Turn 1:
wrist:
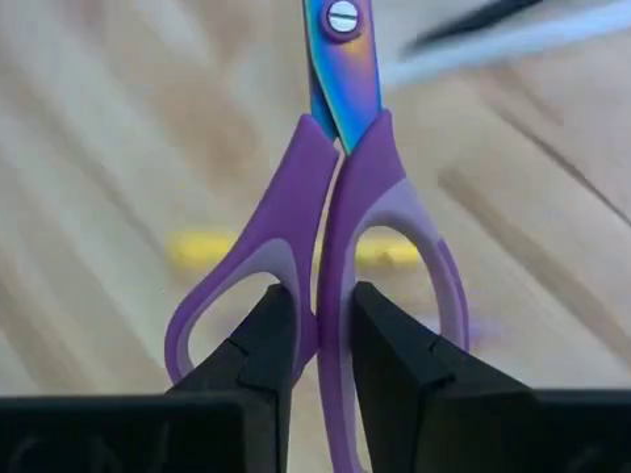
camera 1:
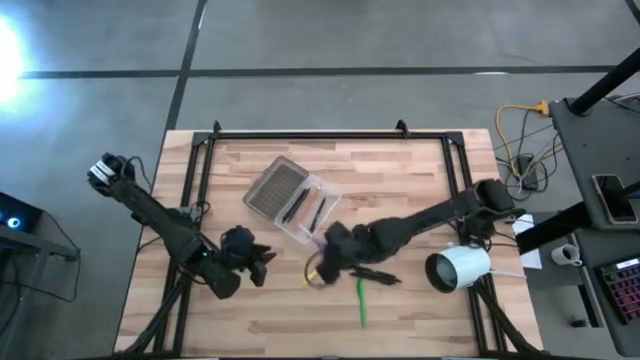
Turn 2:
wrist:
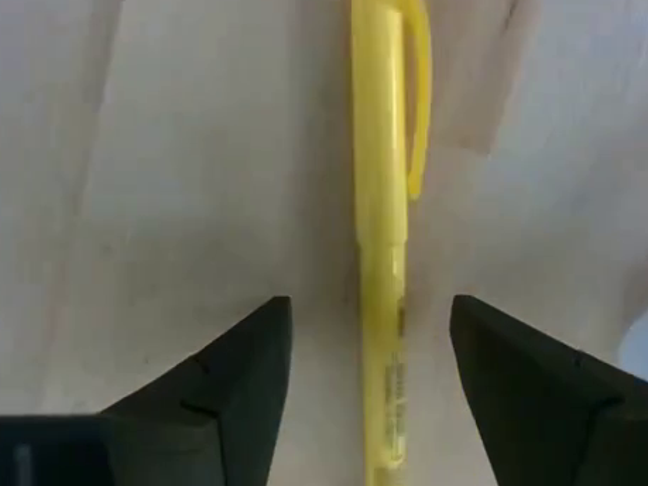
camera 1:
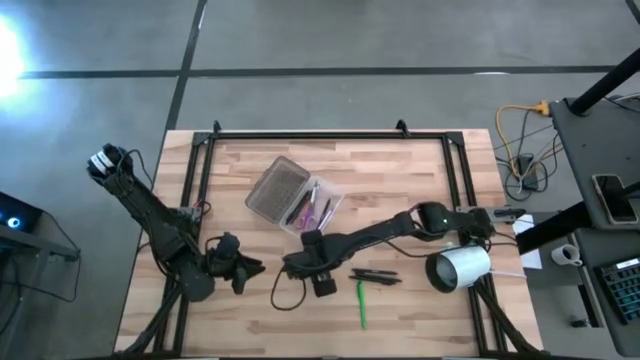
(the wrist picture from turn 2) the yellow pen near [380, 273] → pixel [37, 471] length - 8 cm.
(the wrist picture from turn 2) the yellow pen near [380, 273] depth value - 10 cm.
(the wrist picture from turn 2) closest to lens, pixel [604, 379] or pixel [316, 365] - Pixel [604, 379].
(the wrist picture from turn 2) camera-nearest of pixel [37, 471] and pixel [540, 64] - Pixel [37, 471].
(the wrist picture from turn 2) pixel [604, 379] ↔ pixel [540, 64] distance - 8 cm.
